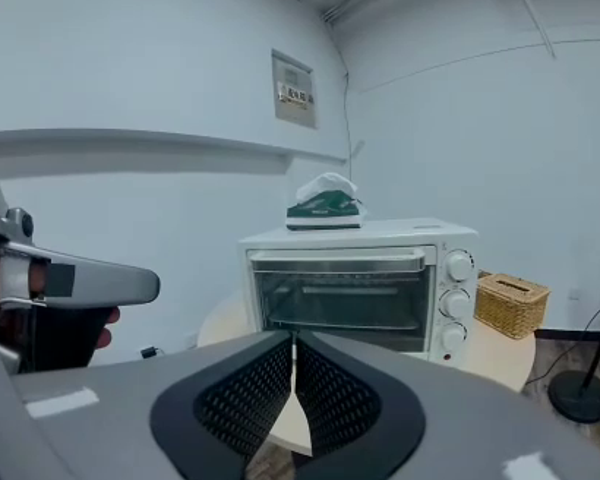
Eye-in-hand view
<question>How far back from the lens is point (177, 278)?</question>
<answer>106.4cm.</answer>
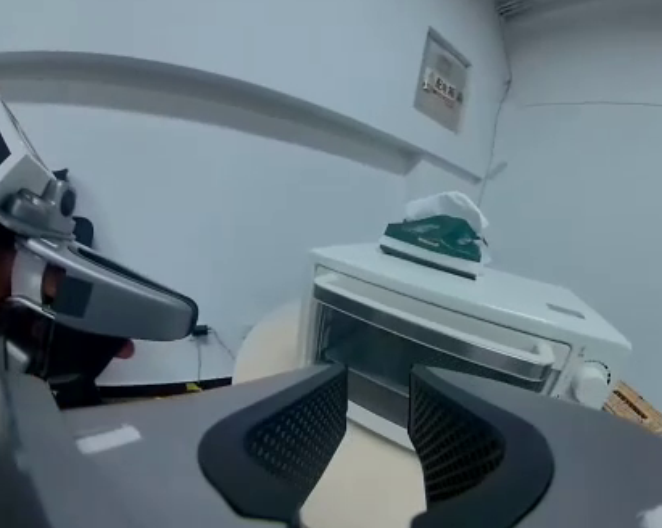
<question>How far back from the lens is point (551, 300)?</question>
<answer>24.1cm.</answer>
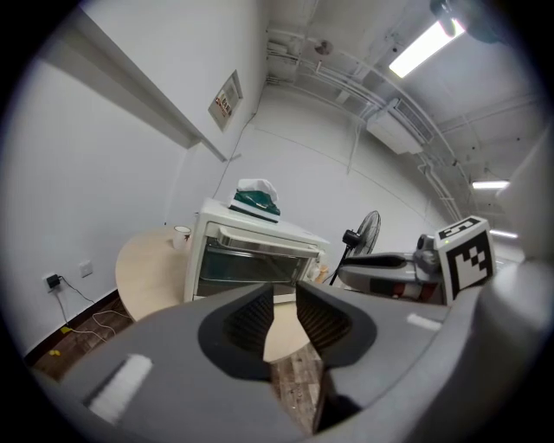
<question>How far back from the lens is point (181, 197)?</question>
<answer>110.5cm.</answer>
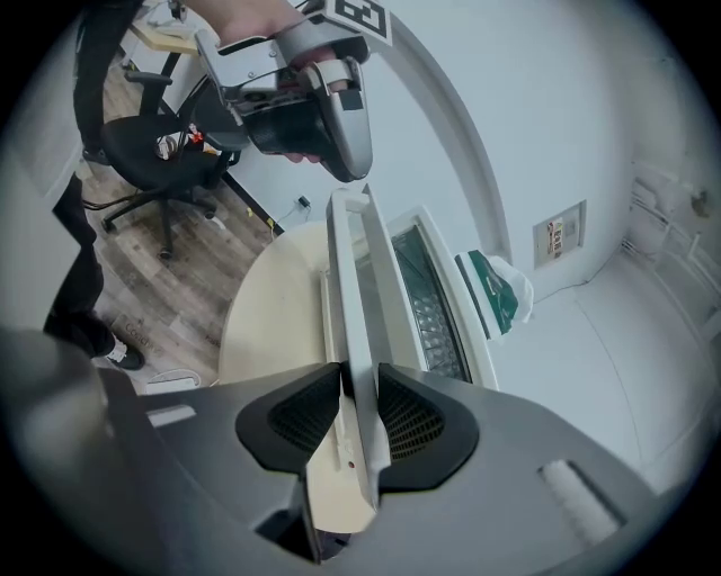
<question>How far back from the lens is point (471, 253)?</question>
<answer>27.4cm.</answer>
